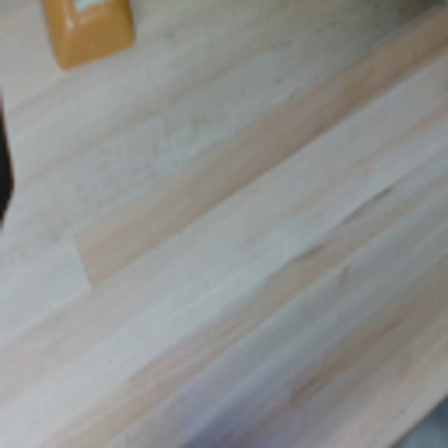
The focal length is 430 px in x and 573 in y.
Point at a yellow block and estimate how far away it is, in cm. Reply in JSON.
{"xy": [92, 26], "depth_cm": 24.5}
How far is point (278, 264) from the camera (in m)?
0.390
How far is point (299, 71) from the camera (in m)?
0.342
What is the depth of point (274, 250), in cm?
38.3
